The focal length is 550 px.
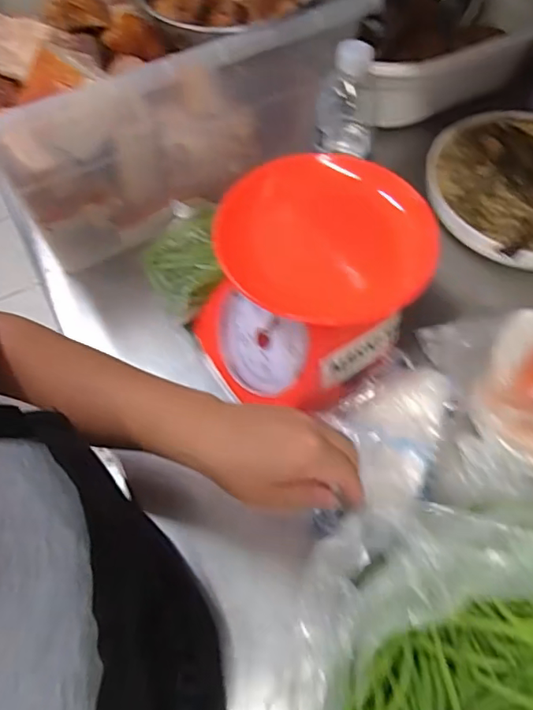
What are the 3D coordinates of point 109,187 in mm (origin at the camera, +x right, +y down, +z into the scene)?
(-153, -164, 524)

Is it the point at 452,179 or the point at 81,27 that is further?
the point at 452,179

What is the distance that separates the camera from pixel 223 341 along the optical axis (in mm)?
528

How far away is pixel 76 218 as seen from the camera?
1.735 ft

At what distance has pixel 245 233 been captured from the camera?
0.451m

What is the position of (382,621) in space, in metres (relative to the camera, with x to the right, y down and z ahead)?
(0.073, 0.167, 0.361)

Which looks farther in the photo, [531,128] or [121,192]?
[531,128]

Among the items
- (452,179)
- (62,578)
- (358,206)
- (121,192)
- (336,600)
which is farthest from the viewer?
(452,179)

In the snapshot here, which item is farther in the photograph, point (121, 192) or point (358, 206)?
point (121, 192)

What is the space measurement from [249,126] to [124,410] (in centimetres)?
32.9

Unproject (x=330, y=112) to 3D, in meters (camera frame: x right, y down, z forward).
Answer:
(0.068, -0.256, 0.552)

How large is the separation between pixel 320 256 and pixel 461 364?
17.8cm

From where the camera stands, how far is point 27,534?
23.0 centimetres

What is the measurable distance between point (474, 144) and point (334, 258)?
0.303 metres

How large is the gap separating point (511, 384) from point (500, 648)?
0.200 m

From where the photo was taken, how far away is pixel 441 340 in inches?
20.84

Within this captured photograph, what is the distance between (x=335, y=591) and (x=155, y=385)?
0.585 ft

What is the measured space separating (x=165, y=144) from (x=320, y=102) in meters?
0.164

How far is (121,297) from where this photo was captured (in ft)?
2.092

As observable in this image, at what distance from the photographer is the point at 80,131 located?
0.465 m

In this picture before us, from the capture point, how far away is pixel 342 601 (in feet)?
1.181

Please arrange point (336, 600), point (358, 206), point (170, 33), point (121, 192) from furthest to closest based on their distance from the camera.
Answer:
1. point (121, 192)
2. point (170, 33)
3. point (358, 206)
4. point (336, 600)

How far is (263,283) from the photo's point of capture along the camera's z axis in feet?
1.524
